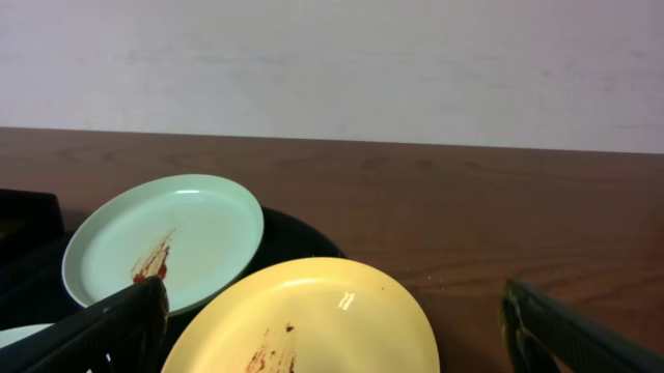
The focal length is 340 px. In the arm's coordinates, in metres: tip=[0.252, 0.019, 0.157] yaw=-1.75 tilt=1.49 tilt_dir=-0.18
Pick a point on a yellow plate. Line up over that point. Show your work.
Yellow plate: at (323, 310)
Where the gripper would land: below the picture
Error right in the picture ≈ -0.011 m
Error up in the picture ≈ 0.113 m
Picture right, in the arm's axes = (cos(yaw), sin(yaw)) = (cos(-1.75), sin(-1.75)) = (-0.178, -0.984)
Picture up, in the arm's axes = (-sin(yaw), cos(yaw)) = (0.984, -0.178)
Move = error right × picture right + error up × picture up = -0.011 × (-0.178, -0.984) + 0.113 × (0.984, -0.178) = (0.113, -0.009) m
New position = tip + move = (0.252, 0.019) + (0.113, -0.009) = (0.365, 0.010) m
Distance to move = √(0.113² + (-0.009)²) = 0.113 m
Lined up to begin with (within 0.02 m)? 0.113 ≥ 0.02, so no
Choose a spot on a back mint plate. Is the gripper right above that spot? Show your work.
Back mint plate: at (165, 238)
Where the gripper would land: below the picture
Error right in the picture ≈ -0.172 m
Error up in the picture ≈ 0.202 m
Picture right, in the arm's axes = (cos(yaw), sin(yaw)) = (cos(-1.75), sin(-1.75)) = (-0.178, -0.984)
Picture up, in the arm's axes = (-sin(yaw), cos(yaw)) = (0.984, -0.178)
Move = error right × picture right + error up × picture up = -0.172 × (-0.178, -0.984) + 0.202 × (0.984, -0.178) = (0.229, 0.133) m
New position = tip + move = (0.252, 0.019) + (0.229, 0.133) = (0.481, 0.152) m
Distance to move = √(0.229² + 0.133²) = 0.265 m
Lined up (within 0.02 m)? 0.265 ≥ 0.02, so no
